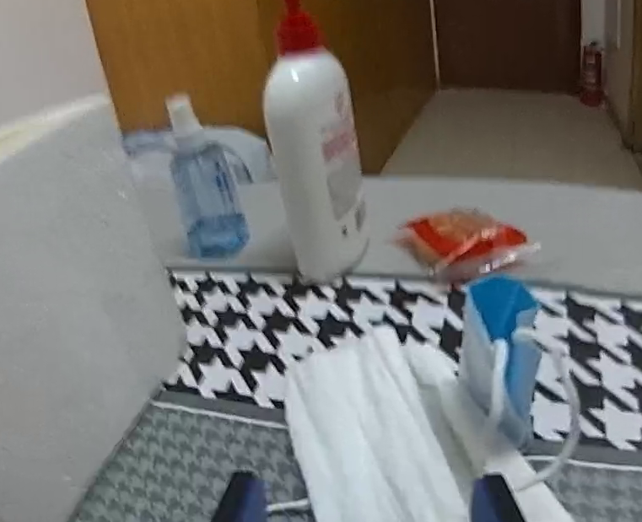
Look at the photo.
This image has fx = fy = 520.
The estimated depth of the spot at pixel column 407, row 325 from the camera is 29.3 centimeters.
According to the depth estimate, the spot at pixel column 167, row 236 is 46.0 centimeters from the camera.
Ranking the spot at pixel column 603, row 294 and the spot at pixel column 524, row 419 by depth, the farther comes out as the spot at pixel column 603, row 294.
